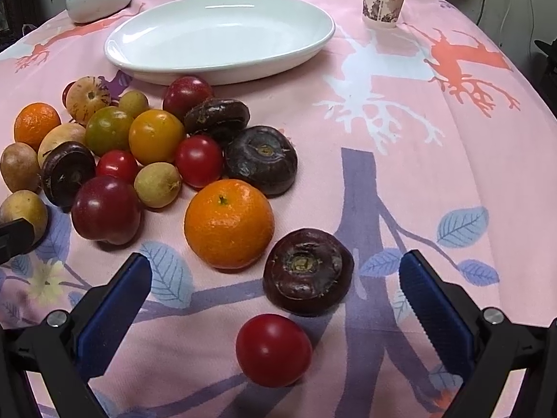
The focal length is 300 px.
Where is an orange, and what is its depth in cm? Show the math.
Location: (228, 219)
Edges: (192, 198), (265, 249)
Size in the image = sqrt((265 - 192)**2 + (249 - 198)**2) = 89 px
Physical size ~ 4.2 cm
Depth = focal length * physical size / size in the image = 300 * 4.2 / 89 = 14.2 cm
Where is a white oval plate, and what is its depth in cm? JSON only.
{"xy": [223, 38], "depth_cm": 32.0}
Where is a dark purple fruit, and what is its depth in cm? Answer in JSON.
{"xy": [309, 269], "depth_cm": 12.7}
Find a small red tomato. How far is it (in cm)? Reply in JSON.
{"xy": [274, 352], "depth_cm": 9.6}
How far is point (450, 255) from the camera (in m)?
0.147
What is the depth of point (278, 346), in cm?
9.8
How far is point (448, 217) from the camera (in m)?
0.165
